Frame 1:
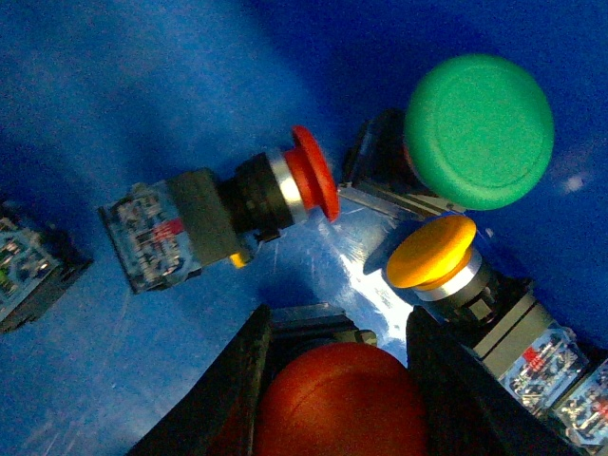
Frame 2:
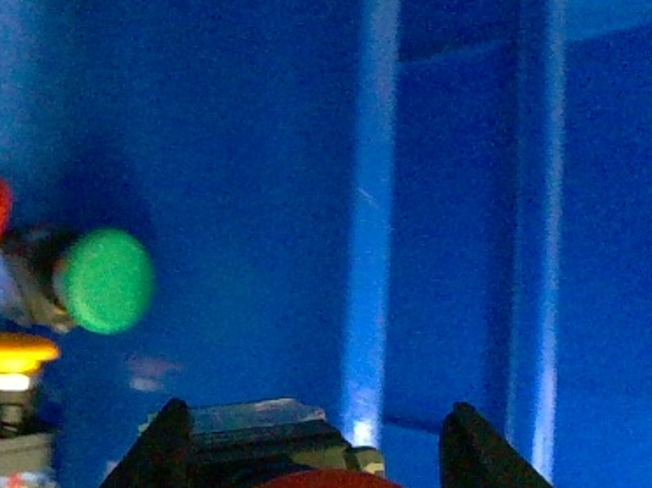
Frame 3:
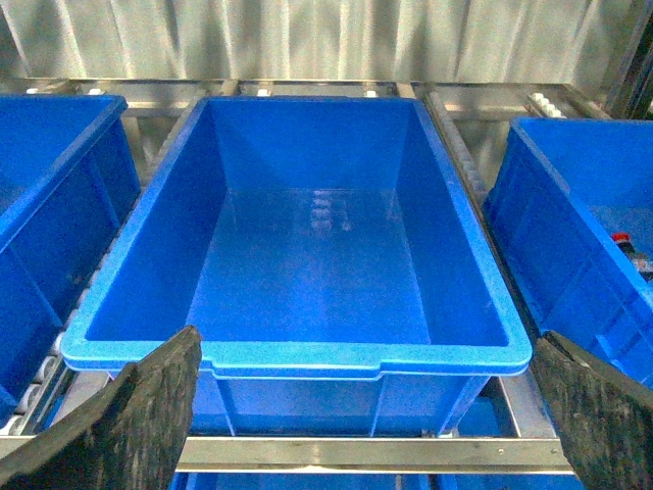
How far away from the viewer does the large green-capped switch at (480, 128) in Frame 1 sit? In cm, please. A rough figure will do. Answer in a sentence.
The depth is 9 centimetres.
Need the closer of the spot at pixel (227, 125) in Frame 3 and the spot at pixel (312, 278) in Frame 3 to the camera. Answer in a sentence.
The spot at pixel (312, 278) in Frame 3 is closest.
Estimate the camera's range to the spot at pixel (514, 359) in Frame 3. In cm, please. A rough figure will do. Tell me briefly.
Estimated at 28 centimetres.
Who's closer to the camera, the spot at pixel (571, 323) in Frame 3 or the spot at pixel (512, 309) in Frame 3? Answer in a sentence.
The spot at pixel (512, 309) in Frame 3 is nearer the lens.
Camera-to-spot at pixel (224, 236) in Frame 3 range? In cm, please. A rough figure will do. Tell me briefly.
Around 65 centimetres.
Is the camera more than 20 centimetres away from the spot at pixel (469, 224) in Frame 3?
yep
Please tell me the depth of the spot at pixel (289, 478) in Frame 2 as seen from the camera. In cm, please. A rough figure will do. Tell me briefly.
8 centimetres.
